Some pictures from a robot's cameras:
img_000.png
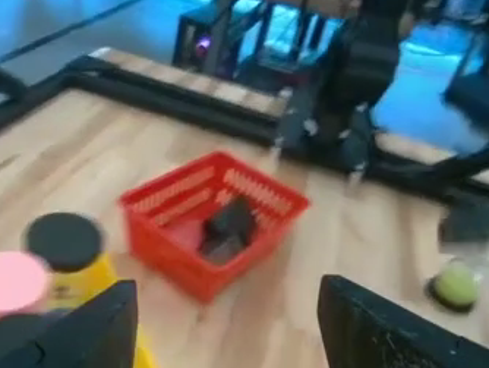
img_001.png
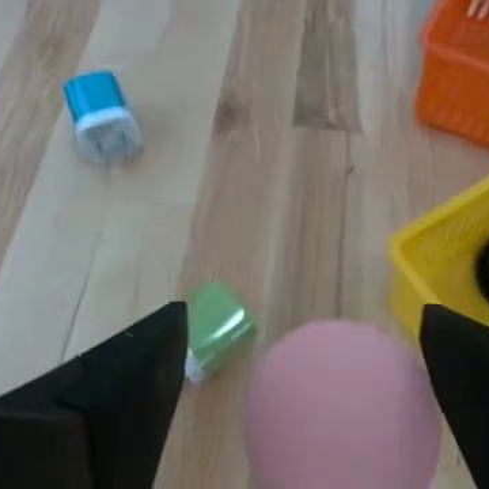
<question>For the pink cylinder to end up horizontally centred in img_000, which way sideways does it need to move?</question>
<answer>right</answer>
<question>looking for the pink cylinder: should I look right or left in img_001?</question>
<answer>right</answer>
